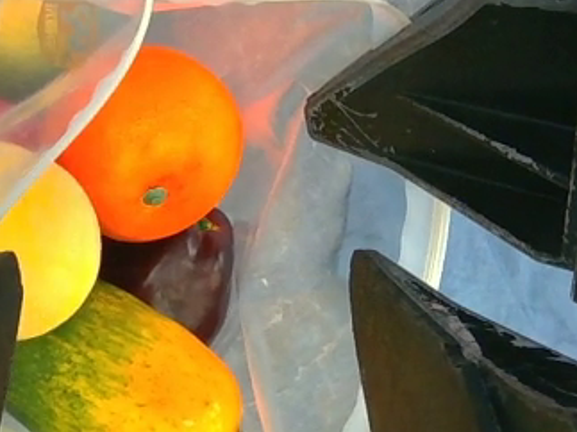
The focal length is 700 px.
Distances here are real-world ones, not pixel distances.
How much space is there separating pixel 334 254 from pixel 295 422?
0.369 feet

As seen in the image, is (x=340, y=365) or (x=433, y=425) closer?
(x=433, y=425)

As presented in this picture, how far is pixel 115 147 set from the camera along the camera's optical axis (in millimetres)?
231

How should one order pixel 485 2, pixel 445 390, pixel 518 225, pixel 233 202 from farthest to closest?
1. pixel 233 202
2. pixel 518 225
3. pixel 485 2
4. pixel 445 390

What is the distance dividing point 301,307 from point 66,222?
258mm

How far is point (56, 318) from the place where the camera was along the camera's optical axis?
21.7cm

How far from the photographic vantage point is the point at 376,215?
49.1 centimetres

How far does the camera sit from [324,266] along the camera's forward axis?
1.557 feet

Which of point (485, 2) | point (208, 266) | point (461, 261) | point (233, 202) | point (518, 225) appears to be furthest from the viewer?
point (461, 261)

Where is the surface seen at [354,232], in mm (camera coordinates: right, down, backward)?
(43, 11, -484)

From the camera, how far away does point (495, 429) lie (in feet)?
0.276

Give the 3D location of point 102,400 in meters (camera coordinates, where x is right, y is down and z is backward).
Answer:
(-0.061, 0.061, -0.227)

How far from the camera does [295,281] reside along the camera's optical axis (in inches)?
18.02

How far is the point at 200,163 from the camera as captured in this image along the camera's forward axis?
0.813ft

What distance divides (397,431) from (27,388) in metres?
0.159

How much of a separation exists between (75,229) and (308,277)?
260 mm

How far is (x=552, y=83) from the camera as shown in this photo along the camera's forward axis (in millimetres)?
144

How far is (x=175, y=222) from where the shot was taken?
0.859 feet

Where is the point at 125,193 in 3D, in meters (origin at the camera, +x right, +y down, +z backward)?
(-0.057, -0.008, -0.240)

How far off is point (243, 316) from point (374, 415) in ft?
0.980

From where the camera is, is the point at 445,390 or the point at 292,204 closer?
the point at 445,390

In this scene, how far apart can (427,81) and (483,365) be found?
3.43 inches

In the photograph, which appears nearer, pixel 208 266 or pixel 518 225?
pixel 518 225
